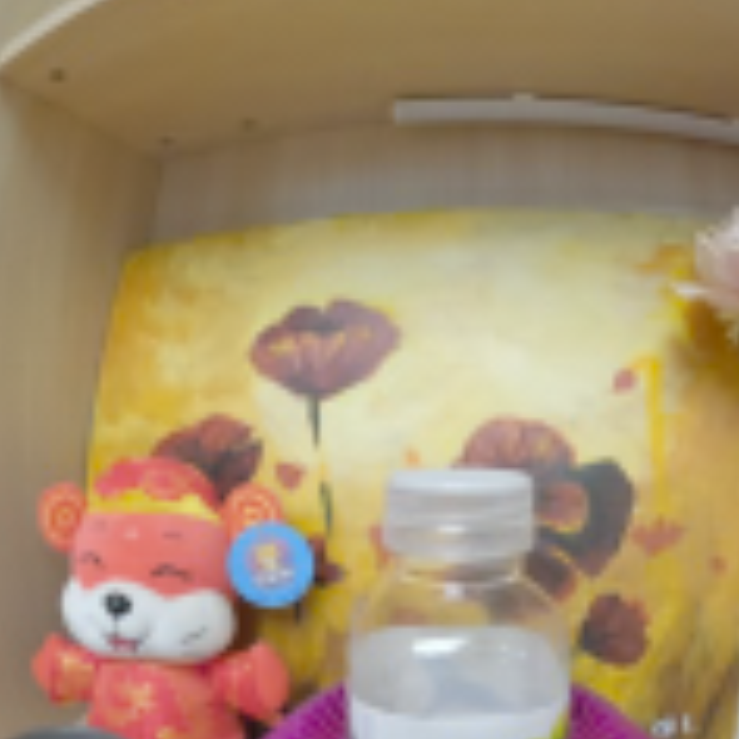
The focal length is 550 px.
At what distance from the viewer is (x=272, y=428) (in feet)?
1.23

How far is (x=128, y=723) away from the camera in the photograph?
0.25 meters

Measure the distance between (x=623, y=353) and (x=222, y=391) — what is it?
28.0 centimetres

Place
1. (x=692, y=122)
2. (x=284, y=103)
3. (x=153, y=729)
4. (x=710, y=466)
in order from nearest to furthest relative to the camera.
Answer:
(x=153, y=729), (x=710, y=466), (x=692, y=122), (x=284, y=103)

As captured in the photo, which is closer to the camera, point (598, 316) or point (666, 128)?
point (598, 316)

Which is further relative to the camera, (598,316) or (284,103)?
(284,103)

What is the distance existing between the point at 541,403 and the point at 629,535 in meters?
0.10

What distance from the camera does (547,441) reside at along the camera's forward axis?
32.4 centimetres

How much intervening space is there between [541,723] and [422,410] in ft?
0.86

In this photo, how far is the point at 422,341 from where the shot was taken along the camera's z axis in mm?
364

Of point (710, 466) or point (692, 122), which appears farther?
point (692, 122)

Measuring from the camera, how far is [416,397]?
0.35 m

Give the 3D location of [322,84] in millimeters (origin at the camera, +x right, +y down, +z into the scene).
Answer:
(-43, -224, 385)

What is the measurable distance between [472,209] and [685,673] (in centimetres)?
35.1

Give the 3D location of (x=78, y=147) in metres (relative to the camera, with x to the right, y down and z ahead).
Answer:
(-0.250, -0.197, 0.385)

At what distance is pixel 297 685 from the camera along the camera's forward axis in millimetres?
319

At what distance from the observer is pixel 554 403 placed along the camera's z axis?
0.33 metres

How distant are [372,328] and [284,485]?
0.12 metres

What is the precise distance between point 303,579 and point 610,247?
29.7 cm

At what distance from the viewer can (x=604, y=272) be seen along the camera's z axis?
34.4cm

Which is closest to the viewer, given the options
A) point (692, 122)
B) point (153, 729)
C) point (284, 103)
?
point (153, 729)

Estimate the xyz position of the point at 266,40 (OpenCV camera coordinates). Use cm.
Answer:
(-7.7, -22.7, 31.9)

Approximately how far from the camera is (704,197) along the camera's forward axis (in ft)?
1.22
